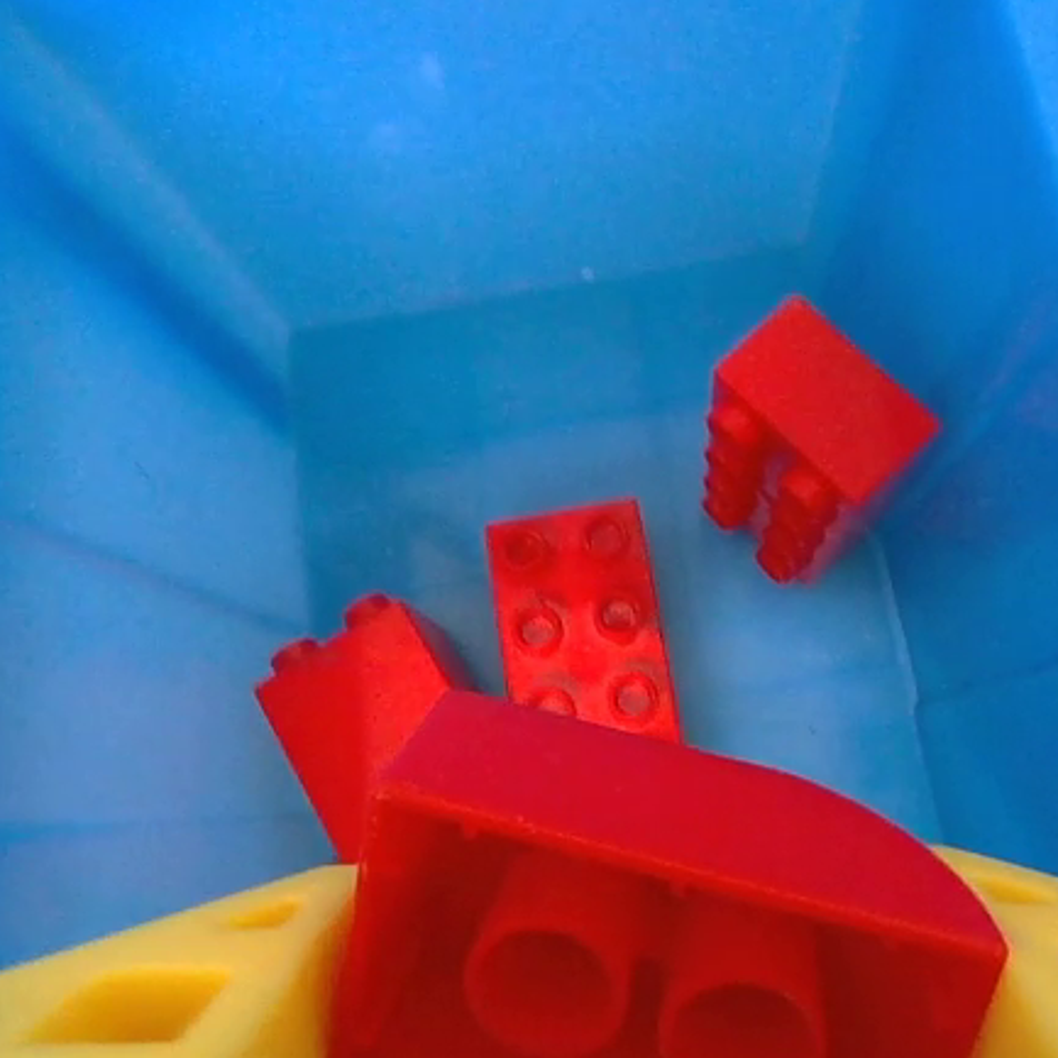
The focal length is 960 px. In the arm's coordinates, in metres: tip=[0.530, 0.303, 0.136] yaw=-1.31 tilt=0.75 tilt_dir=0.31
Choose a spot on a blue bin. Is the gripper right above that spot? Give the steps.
Blue bin: at (59, 565)
Going straight down, the gripper lands at: (634, 902)
Error right in the image ~ -0.077 m
Error up in the image ~ 0.042 m
Image right, in the arm's axes = (cos(yaw), sin(yaw)) = (cos(-1.31), sin(-1.31)) = (0.258, -0.966)
Image up, in the arm's axes = (-sin(yaw), cos(yaw)) = (0.966, 0.258)
Move = error right * image right + error up * image up = -0.077 * (0.258, -0.966) + 0.042 * (0.966, 0.258) = (0.021, 0.085) m
New position = tip + move = (0.530, 0.303) + (0.021, 0.085) = (0.551, 0.388) m
Distance to move = sqrt(0.021**2 + 0.085**2) = 0.088 m
Lined up (within 0.02 m)? 0.088 >= 0.02, so no
